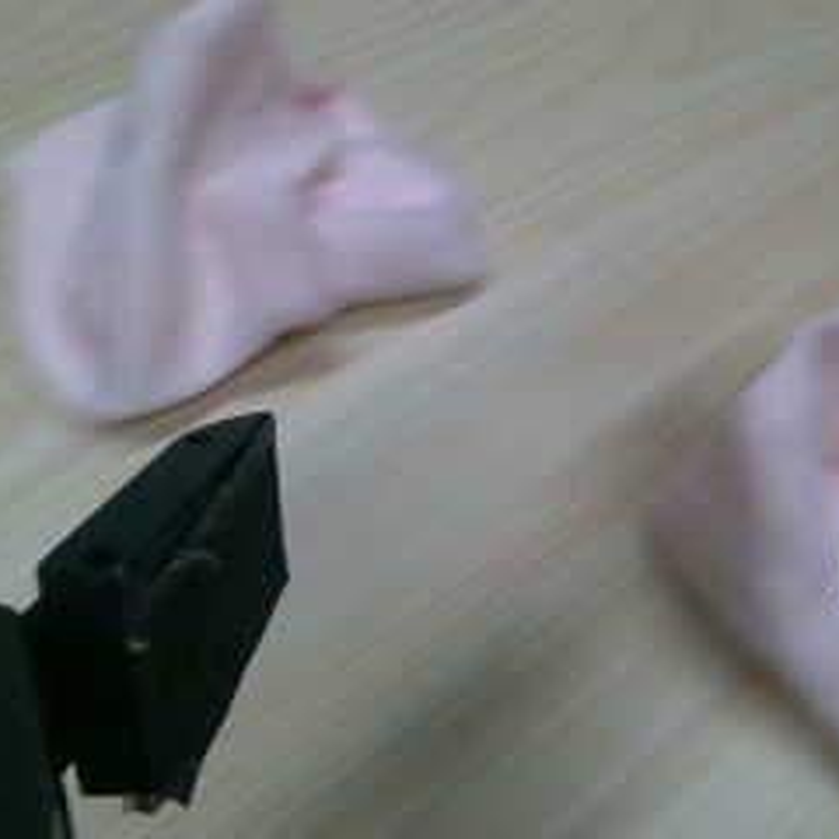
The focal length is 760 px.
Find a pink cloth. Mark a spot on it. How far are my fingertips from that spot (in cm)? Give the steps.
Where the fingertips would meet: pixel (568, 463), depth: about 11.2 cm
Pink cloth: pixel (228, 211), depth: about 18.6 cm
Forward = object depth - fingertip depth = 18.6 - 11.2 = 7.4 cm
Right of the fingertips: about -7.7 cm
Down from the fingertips: about -5.8 cm
Straight-line distance = sqrt(forward^2 + right^2 + down^2) = sqrt(7.4^2 + (-7.7)^2 + (-5.8)^2) = 12.2 cm
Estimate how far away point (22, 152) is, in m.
0.189
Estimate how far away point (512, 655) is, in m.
0.148
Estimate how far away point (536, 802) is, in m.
0.137
